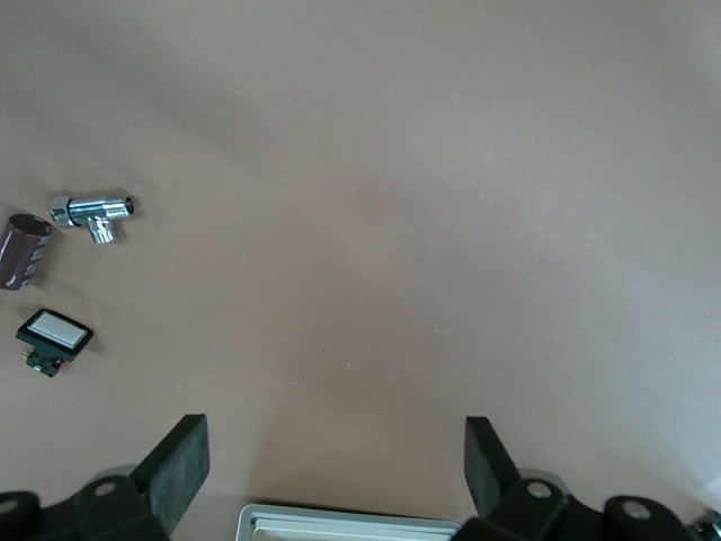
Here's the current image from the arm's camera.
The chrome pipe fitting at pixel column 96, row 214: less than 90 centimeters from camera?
Yes.

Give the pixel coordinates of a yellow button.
This image doesn't seem to have a yellow button in it.

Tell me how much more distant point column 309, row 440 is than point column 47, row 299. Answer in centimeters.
Point column 309, row 440 is more remote from the camera than point column 47, row 299 by 9.2 centimeters.

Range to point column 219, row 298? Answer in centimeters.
In this image, the depth of point column 219, row 298 is roughly 41.1 centimeters.

